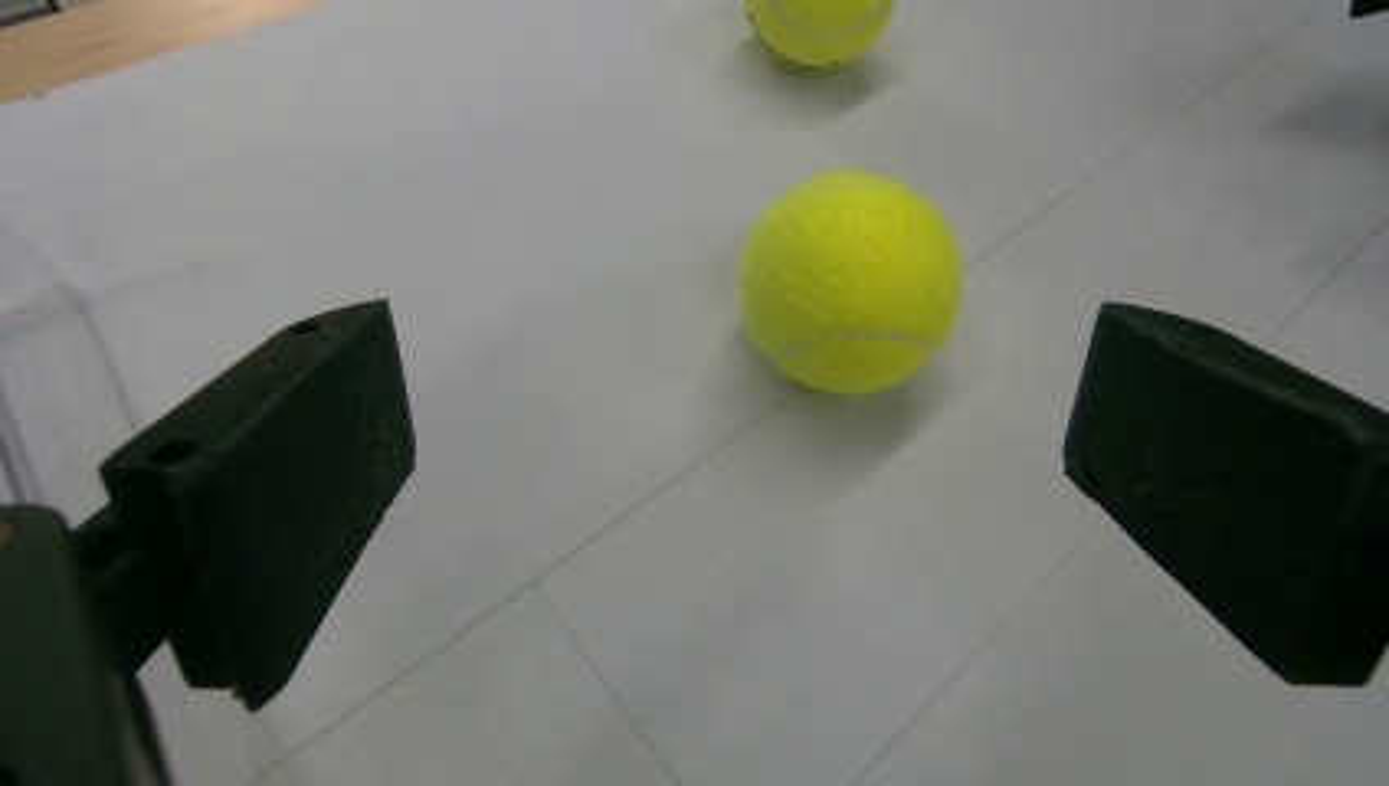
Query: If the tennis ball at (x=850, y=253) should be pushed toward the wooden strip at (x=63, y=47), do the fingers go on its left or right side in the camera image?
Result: right
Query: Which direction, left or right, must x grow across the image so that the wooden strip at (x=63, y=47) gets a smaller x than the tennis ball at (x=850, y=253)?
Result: right
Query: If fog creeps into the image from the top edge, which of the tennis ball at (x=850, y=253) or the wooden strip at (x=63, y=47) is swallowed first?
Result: the wooden strip
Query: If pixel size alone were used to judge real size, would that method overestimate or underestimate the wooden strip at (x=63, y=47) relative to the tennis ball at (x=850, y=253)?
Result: underestimate
